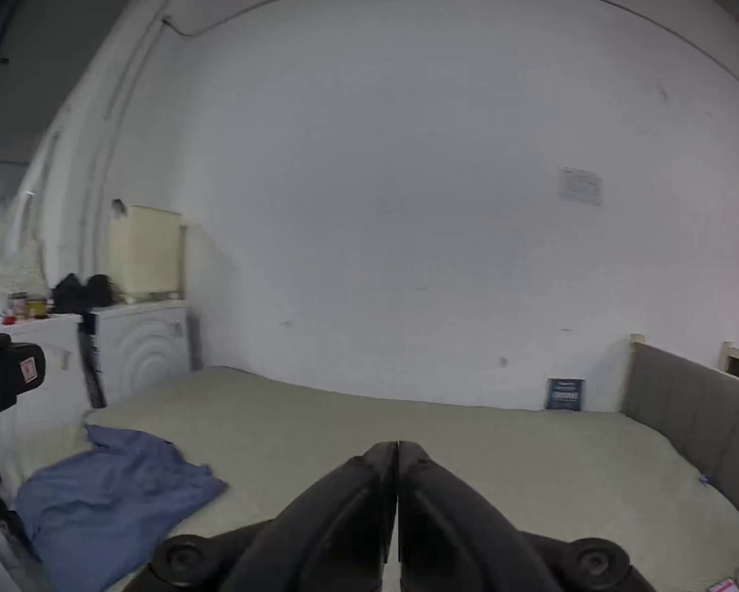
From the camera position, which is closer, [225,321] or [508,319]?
[508,319]

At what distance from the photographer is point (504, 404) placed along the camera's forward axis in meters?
1.069

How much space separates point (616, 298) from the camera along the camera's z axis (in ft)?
3.033

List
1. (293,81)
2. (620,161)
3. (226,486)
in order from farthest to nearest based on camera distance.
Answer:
(293,81) → (620,161) → (226,486)

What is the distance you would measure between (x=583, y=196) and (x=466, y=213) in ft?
1.778

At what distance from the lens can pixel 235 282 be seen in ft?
4.625

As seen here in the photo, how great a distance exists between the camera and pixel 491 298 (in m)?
1.084

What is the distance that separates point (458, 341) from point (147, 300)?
5.093ft

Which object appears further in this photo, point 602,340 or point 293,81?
point 293,81

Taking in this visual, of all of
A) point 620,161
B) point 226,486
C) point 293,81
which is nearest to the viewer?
point 226,486

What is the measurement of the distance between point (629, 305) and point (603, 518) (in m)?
0.971

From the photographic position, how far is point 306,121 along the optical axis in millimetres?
1283

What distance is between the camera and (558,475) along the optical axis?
0.525 m

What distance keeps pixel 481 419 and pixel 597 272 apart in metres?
0.792

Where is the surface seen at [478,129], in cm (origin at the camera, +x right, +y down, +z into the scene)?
(45.8, -74.3, 107.2)

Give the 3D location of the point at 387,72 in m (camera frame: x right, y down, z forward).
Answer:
(0.062, -1.124, 1.165)

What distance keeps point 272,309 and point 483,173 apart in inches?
44.92

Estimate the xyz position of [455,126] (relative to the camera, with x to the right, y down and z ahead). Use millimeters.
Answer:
(360, -761, 1098)

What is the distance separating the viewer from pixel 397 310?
1.185 m

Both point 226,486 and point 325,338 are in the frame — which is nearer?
point 226,486

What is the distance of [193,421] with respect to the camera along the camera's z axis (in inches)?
30.68

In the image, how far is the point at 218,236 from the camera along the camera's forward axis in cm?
143.9

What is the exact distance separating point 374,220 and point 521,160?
2.273 feet
